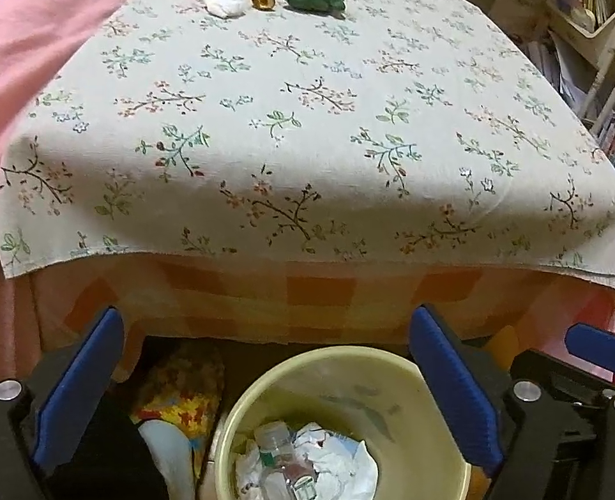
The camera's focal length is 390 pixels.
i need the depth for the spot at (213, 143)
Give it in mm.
approximately 211 mm
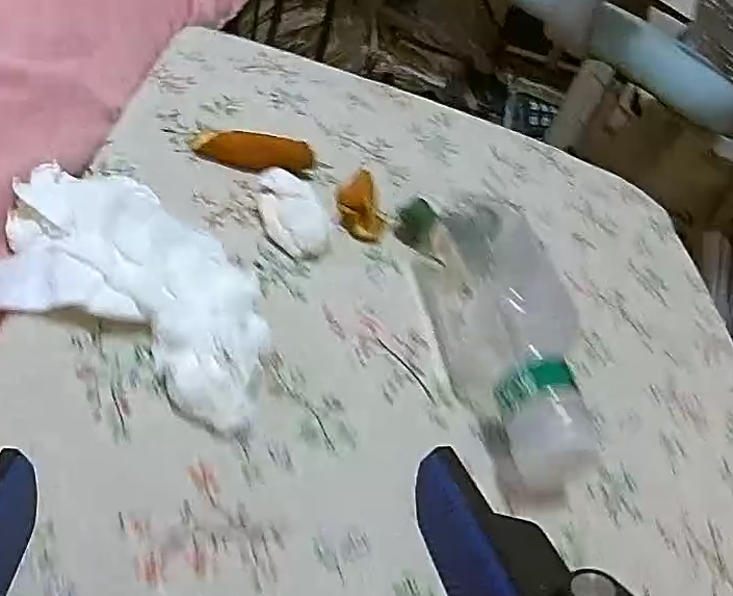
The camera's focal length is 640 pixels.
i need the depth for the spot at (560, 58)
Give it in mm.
approximately 1684 mm
